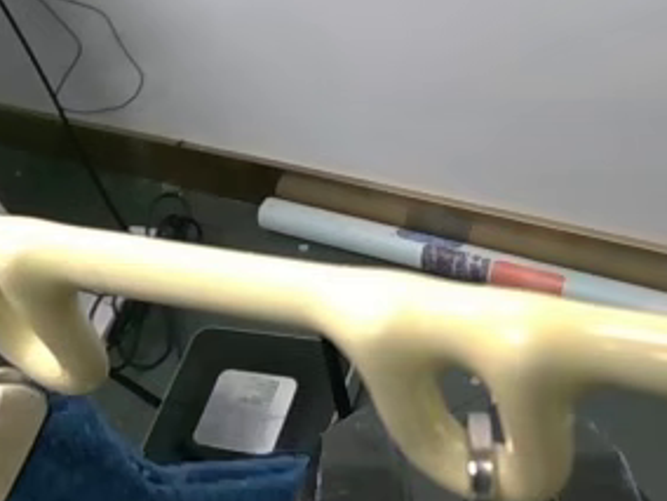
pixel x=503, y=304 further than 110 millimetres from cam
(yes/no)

No.

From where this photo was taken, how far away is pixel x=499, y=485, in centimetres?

The camera is 7.1 centimetres from pixel x=499, y=485.

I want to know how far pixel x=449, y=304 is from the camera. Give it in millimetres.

Roughly 68 millimetres from the viewpoint.

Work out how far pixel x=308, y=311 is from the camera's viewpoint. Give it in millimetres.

Looks like 71 millimetres.

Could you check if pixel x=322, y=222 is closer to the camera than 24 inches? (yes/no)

No.

